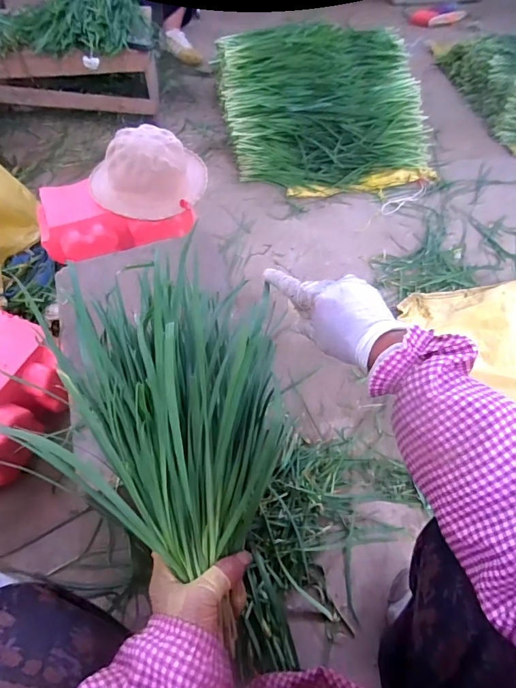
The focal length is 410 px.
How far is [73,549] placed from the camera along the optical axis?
0.70 metres

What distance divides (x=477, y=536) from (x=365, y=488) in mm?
460

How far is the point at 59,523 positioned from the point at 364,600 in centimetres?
52.0

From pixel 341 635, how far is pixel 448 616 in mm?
331

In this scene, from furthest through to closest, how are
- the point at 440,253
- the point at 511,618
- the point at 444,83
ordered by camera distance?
1. the point at 444,83
2. the point at 440,253
3. the point at 511,618

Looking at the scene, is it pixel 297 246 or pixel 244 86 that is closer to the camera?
pixel 297 246

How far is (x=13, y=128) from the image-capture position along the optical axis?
54.21 inches

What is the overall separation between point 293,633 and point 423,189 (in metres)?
1.17

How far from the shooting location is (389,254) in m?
1.08

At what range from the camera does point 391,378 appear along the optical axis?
34.3cm

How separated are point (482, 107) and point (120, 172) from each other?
1308 millimetres

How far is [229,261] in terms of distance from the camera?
105.1 cm

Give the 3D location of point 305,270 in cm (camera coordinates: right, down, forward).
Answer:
(12.1, -19.0, 106.4)

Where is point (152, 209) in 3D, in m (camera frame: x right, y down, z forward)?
(-0.223, -0.286, 0.880)

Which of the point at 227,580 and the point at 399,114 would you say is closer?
the point at 227,580

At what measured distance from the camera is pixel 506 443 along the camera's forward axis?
0.30 metres

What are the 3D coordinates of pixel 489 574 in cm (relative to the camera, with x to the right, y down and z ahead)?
(16.6, 16.6, 29.8)

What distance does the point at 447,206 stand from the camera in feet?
3.94

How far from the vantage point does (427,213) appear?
117.7 centimetres

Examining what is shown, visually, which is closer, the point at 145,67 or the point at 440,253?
the point at 440,253

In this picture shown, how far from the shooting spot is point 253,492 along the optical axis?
39.0 cm

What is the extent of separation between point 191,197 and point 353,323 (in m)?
0.69

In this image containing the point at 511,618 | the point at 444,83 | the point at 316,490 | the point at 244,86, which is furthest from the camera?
the point at 444,83
